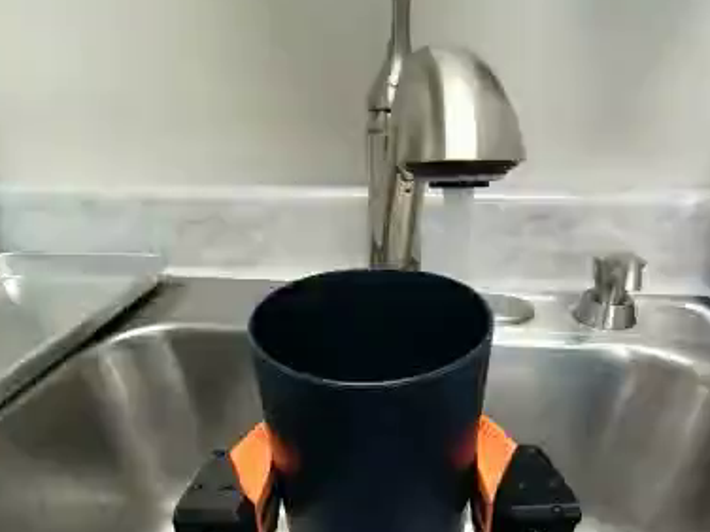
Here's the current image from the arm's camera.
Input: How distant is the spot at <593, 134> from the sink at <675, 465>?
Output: 31.4 centimeters
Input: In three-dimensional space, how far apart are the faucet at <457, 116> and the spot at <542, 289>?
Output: 34.0 centimeters
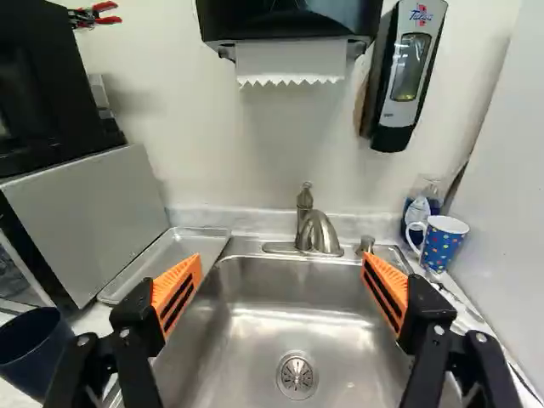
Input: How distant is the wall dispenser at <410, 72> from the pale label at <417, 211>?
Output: 35.5 centimeters
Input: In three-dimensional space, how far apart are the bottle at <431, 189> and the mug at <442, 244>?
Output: 16.6 centimeters
